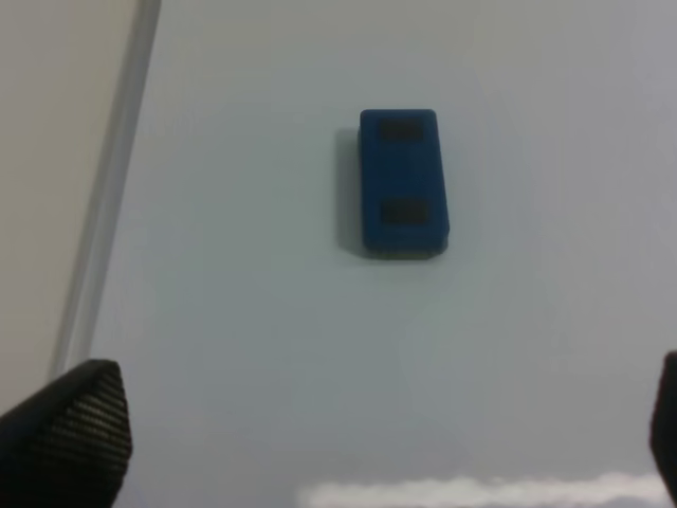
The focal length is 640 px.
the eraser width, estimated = 5.5 centimetres
